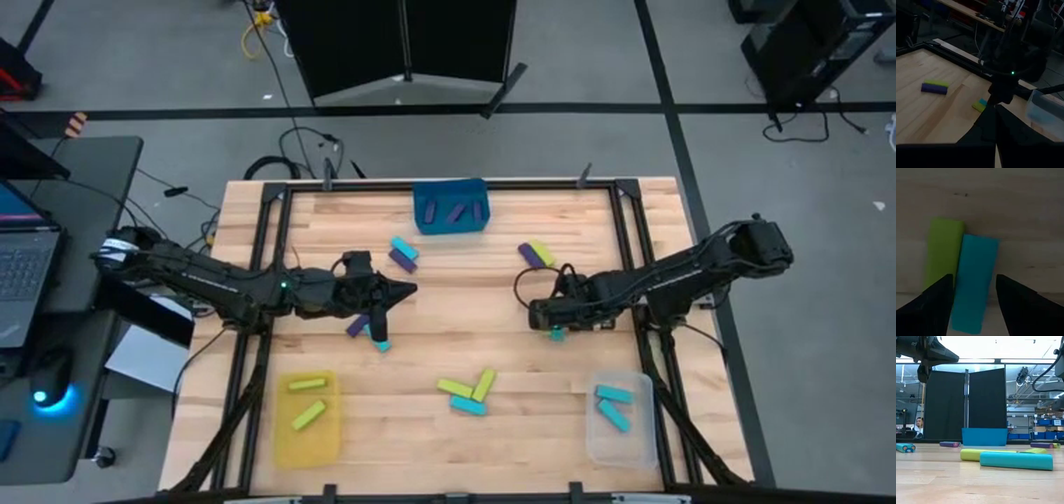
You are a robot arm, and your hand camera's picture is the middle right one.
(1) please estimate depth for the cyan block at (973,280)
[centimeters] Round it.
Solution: Maybe 11 centimeters.
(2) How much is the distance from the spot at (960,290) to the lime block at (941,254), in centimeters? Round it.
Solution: Approximately 3 centimeters.
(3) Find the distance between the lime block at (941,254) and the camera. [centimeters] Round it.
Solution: 11 centimeters.
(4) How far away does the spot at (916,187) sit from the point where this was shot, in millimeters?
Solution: Approximately 113 millimeters.
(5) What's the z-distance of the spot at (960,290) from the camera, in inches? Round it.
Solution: Close to 4 inches.
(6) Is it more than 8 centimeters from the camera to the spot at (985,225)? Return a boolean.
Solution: True
